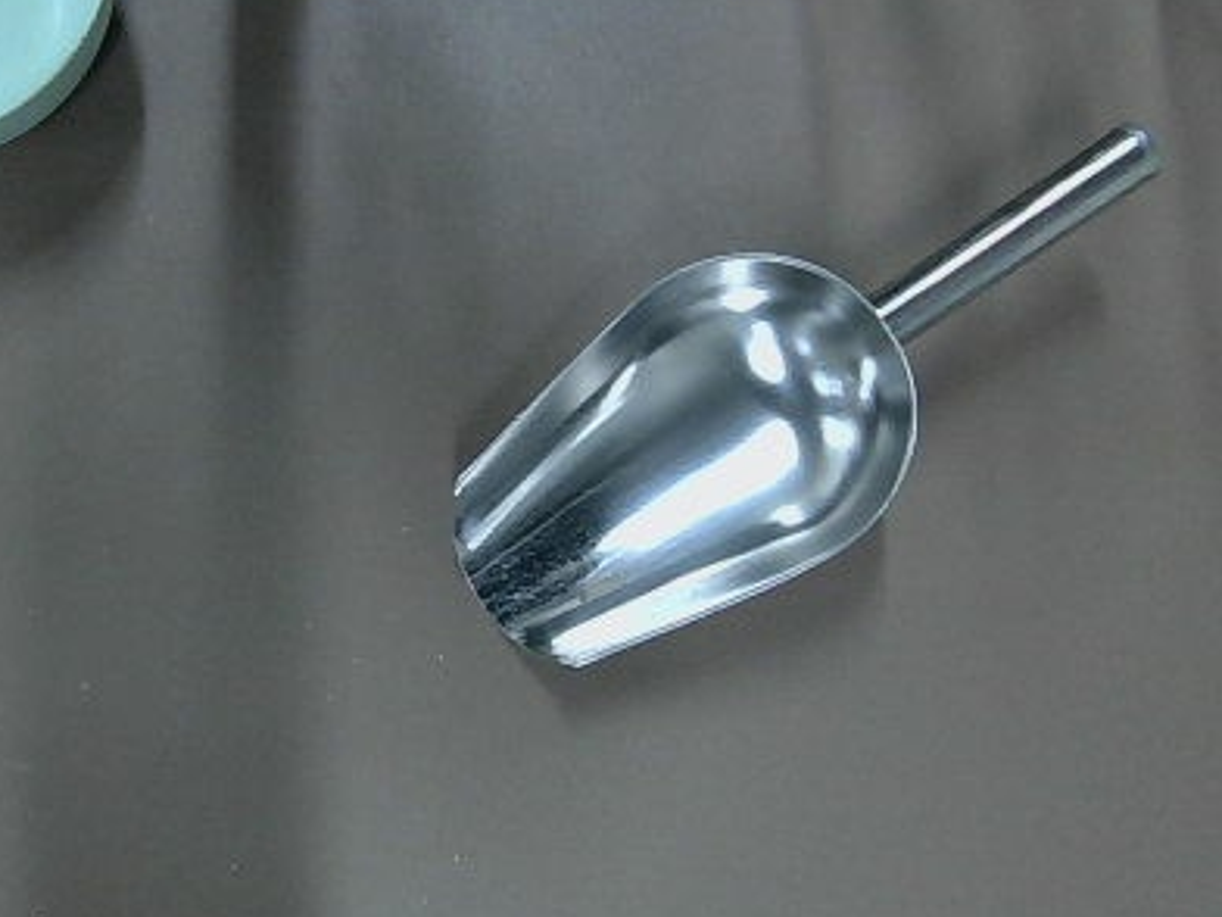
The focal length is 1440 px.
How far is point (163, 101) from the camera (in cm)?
49.2
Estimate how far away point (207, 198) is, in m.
0.487
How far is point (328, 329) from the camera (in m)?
0.479
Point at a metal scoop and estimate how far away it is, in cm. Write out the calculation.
Pixel: (727, 435)
Opposite edges: (759, 258), (885, 509)
Apparent size = √((885 − 759)² + (509 − 258)²) = 281 px
True size ≈ 8.5 cm
Depth = focal length × true size ÷ apparent size = 1440 × 8.5 ÷ 281 = 43.6 cm
